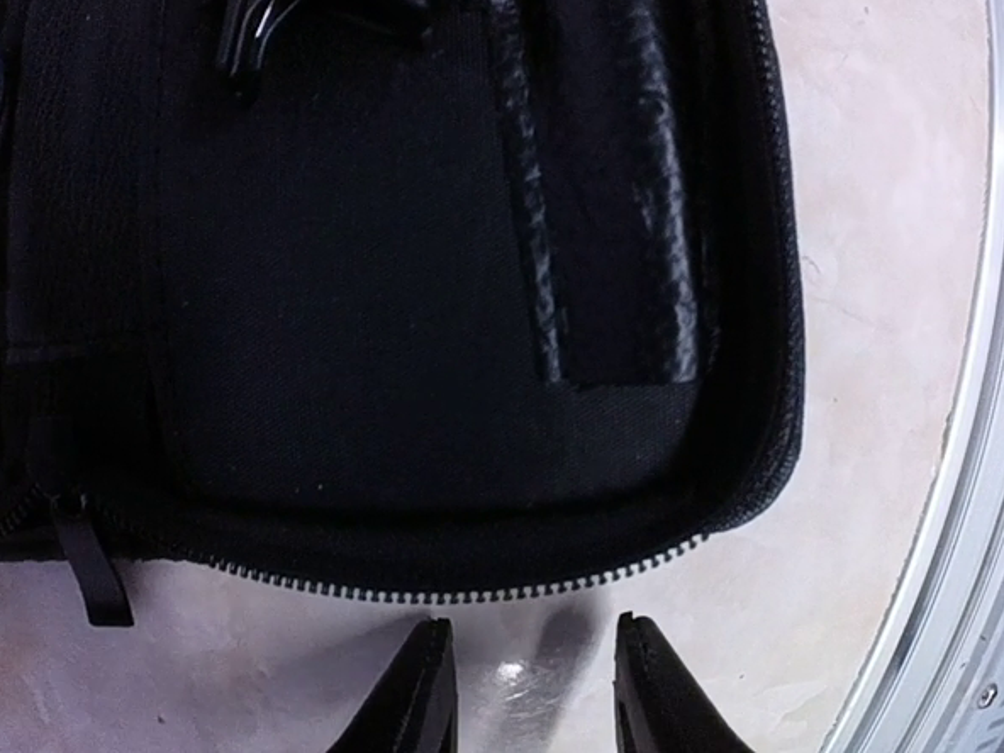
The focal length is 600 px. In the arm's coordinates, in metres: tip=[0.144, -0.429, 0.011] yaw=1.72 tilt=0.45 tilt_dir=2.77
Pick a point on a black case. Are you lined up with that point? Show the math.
Black case: pixel (396, 282)
Spot straight below the gripper: (527, 629)
Offset right in the picture ~ -0.020 m
Offset up in the picture ~ 0.061 m
Picture right, in the arm's axes = (cos(yaw), sin(yaw)) = (cos(1.72), sin(1.72)) = (-0.149, 0.989)
Picture up, in the arm's axes = (-sin(yaw), cos(yaw)) = (-0.989, -0.149)
Move = offset right * picture right + offset up * picture up = -0.020 * (-0.149, 0.989) + 0.061 * (-0.989, -0.149) = (-0.057, -0.029) m
Goal = tip + move = (0.144, -0.429) + (-0.057, -0.029) = (0.087, -0.458) m
Length of the move = sqrt((-0.057)**2 + (-0.029)**2) = 0.064 m
Lined up (within 0.02 m)? 0.064 >= 0.02, so no
